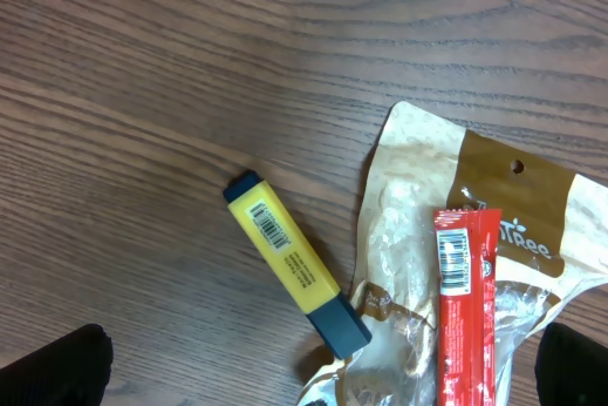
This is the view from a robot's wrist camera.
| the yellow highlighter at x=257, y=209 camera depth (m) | 0.204 |
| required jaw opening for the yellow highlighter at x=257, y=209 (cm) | 2.4 |
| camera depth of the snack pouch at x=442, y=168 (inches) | 8.0 |
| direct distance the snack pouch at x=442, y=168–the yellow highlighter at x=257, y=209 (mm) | 101 |
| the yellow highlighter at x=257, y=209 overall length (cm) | 11.6 |
